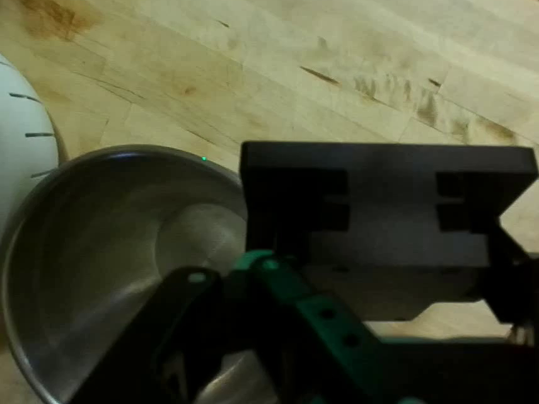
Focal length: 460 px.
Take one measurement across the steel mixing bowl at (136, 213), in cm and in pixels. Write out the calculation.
Actual size: about 17.6 cm
Edge pixels: (7, 332), (211, 162)
Size in the image = sqrt((211 - 7)^2 + (332 - 162)^2) = 266 px
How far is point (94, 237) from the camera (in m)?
0.362
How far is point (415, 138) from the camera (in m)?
0.367
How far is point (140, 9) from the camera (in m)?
0.385
